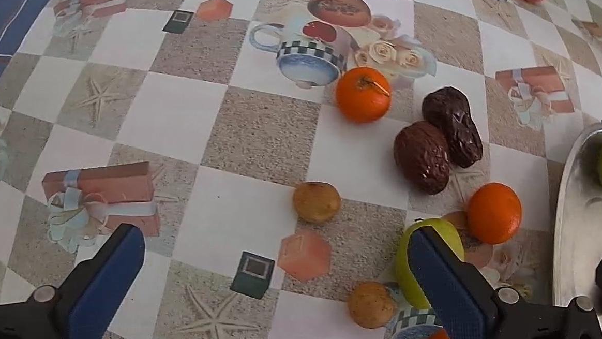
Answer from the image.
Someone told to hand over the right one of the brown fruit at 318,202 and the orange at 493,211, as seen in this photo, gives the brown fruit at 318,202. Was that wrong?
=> Yes
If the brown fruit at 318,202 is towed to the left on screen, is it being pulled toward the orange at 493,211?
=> No
